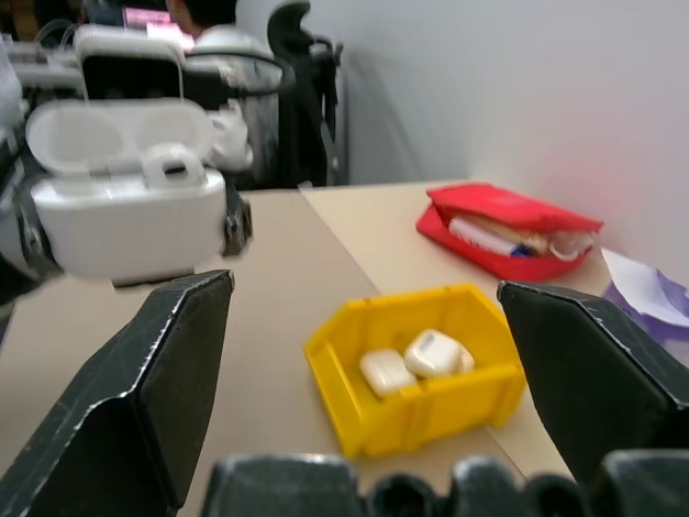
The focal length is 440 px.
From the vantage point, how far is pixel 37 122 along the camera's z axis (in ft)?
0.49

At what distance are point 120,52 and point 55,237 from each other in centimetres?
8.1

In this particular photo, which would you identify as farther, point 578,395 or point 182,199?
point 182,199

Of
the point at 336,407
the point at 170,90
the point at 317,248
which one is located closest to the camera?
the point at 170,90

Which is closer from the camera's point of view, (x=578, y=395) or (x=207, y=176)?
(x=578, y=395)

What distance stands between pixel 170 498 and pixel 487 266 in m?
0.62

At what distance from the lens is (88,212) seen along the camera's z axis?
144 mm

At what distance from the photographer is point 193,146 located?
0.17m

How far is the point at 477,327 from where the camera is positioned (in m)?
0.44

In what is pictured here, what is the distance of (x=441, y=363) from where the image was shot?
1.284 feet

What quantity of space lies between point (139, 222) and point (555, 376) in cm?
13.6

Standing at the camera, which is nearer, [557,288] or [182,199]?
[557,288]

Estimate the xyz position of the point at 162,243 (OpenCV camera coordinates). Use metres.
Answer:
(-0.066, -0.005, 0.155)

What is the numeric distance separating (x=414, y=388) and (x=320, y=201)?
0.53 meters

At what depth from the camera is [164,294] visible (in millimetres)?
75

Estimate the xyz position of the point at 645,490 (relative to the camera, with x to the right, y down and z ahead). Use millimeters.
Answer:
(33, 26, 48)

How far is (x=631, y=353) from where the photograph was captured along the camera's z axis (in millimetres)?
63

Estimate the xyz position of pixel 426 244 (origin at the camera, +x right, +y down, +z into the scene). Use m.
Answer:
(0.130, -0.022, 0.693)

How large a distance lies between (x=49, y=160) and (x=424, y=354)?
1.082ft

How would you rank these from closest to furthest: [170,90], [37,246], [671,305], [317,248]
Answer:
[37,246], [170,90], [671,305], [317,248]

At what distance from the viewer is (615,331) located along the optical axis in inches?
2.66

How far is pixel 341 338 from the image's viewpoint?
0.40 m

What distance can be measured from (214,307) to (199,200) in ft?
0.27
